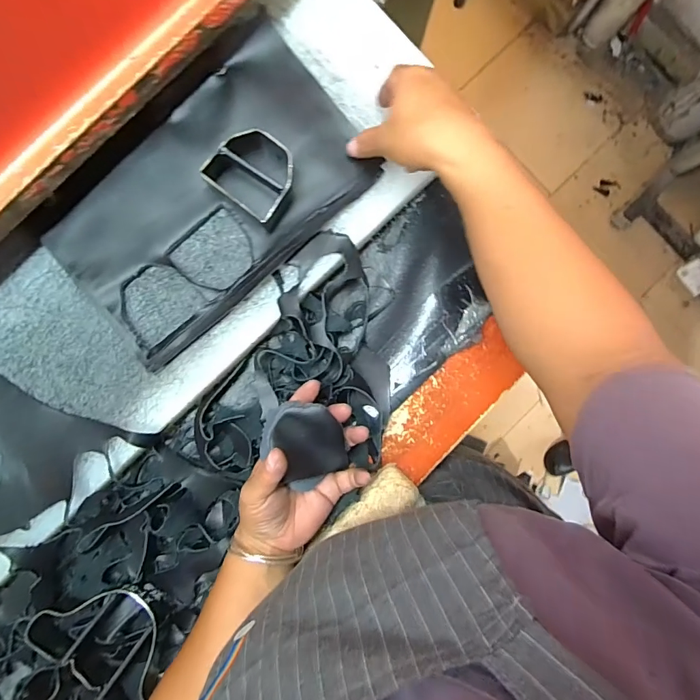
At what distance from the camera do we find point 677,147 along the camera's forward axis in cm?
146.7

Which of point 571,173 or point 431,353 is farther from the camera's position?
point 571,173

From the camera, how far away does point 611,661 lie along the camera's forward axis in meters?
0.164

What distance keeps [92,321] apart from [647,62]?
1998 millimetres

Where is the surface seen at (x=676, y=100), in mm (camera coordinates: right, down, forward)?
(1122, -857, 1407)

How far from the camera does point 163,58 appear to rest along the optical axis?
333 millimetres

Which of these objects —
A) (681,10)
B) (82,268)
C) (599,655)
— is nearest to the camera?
(599,655)

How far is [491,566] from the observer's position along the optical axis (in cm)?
21.8

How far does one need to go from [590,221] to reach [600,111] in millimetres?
394

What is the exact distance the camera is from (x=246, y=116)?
395 millimetres

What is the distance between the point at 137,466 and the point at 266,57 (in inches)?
16.68

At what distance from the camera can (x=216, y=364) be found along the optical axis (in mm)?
401

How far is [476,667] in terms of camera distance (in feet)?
0.595

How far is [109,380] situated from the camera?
0.391m

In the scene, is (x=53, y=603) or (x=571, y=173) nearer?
(x=53, y=603)

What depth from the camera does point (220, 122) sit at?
1.291 ft

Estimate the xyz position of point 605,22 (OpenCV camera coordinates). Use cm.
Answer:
(88.7, -113.8, 142.4)

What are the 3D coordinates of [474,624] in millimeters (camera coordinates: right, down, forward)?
(60, 132, 198)

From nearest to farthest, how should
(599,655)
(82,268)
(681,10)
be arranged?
(599,655) → (82,268) → (681,10)

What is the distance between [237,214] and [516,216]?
0.251m

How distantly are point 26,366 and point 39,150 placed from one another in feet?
0.636

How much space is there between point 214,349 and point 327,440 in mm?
142

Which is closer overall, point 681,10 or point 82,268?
point 82,268
